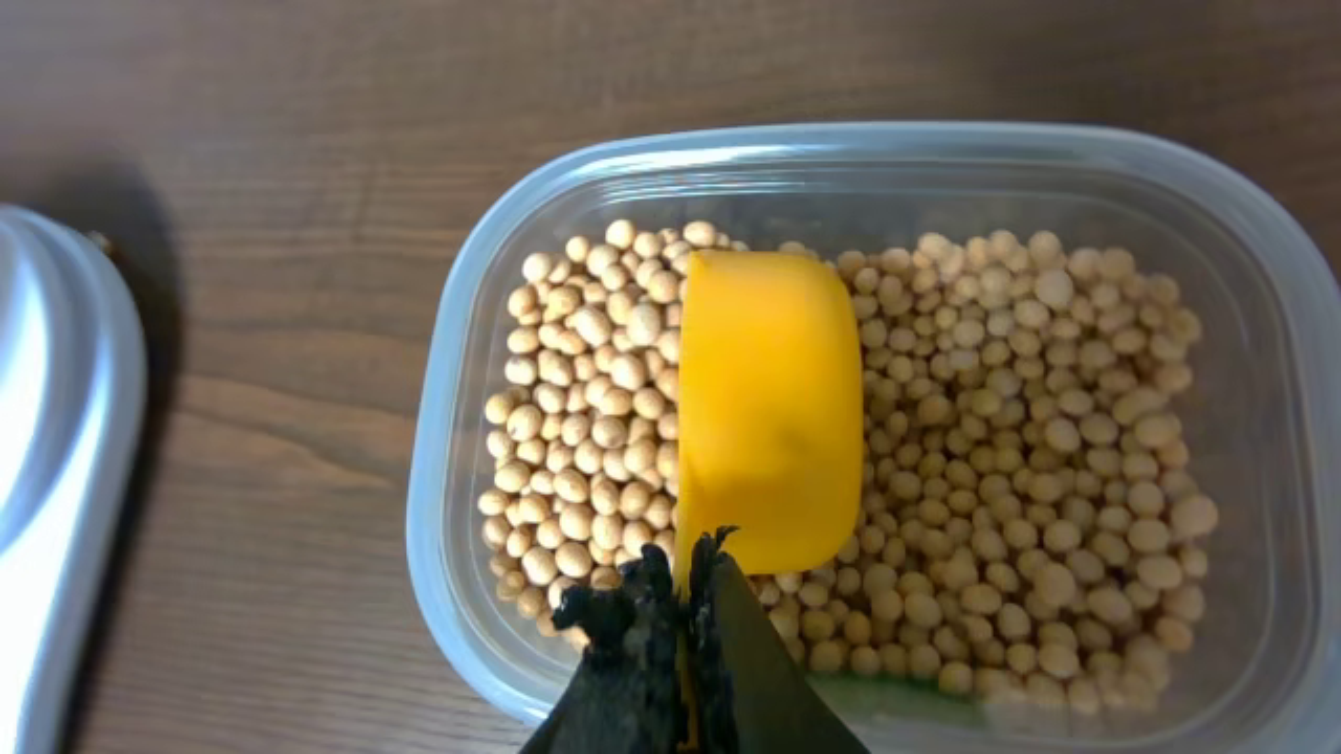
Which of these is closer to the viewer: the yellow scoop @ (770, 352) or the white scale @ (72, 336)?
the yellow scoop
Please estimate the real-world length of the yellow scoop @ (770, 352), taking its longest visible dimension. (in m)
approx. 0.055 m
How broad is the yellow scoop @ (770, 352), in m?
approx. 0.031 m
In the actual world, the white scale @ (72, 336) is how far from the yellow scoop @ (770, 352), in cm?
approx. 23.1 cm
